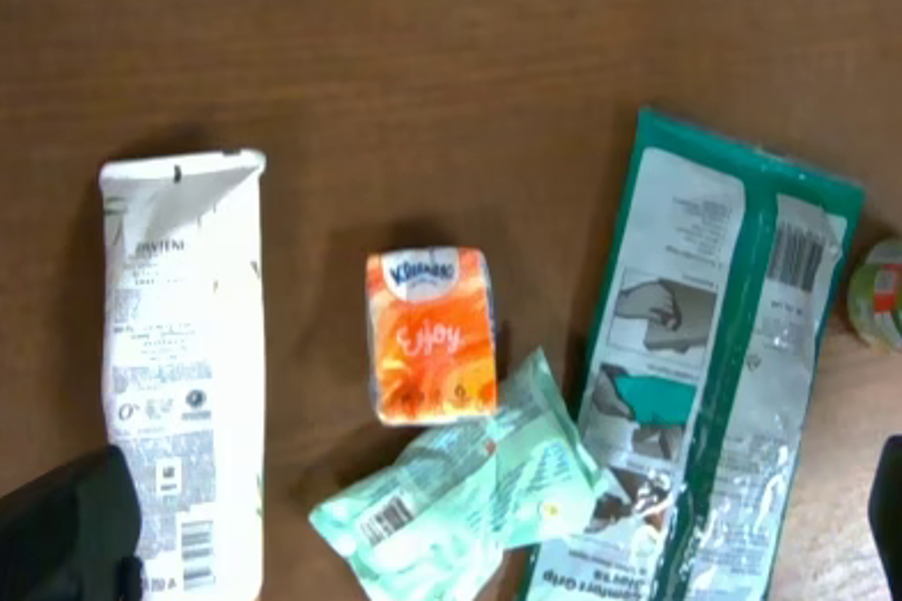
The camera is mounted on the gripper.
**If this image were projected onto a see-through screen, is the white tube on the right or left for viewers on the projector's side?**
Left

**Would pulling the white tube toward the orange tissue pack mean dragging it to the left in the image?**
No

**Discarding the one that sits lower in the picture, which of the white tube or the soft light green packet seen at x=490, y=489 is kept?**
The white tube

